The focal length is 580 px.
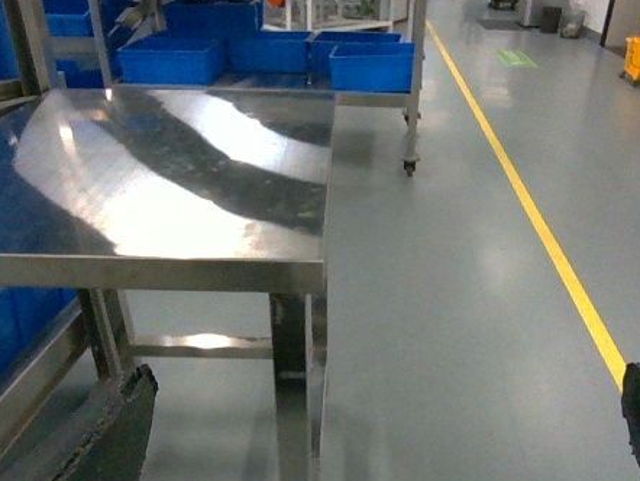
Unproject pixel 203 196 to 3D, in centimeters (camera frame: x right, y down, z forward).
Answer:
(-13.8, -5.2, 69.2)

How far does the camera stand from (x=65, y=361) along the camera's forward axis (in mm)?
1288

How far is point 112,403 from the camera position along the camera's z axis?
0.283 feet

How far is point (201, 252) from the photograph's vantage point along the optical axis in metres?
0.569

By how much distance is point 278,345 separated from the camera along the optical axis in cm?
61.2

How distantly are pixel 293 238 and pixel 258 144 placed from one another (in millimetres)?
305

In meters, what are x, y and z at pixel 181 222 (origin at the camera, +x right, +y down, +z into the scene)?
(-0.149, -0.019, 0.632)

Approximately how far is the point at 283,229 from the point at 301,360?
0.140m

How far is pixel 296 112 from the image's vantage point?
3.315ft

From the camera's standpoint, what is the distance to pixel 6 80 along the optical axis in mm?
1066

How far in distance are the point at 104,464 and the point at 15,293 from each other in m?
1.239

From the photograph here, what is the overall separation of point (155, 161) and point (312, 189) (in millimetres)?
234

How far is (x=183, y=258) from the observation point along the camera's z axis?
0.560 meters

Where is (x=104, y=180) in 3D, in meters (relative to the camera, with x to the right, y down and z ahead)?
(-0.270, -0.075, 0.739)

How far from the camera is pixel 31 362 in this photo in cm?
116.3

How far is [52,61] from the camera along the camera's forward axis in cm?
110.3

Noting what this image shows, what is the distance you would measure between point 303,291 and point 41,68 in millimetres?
800
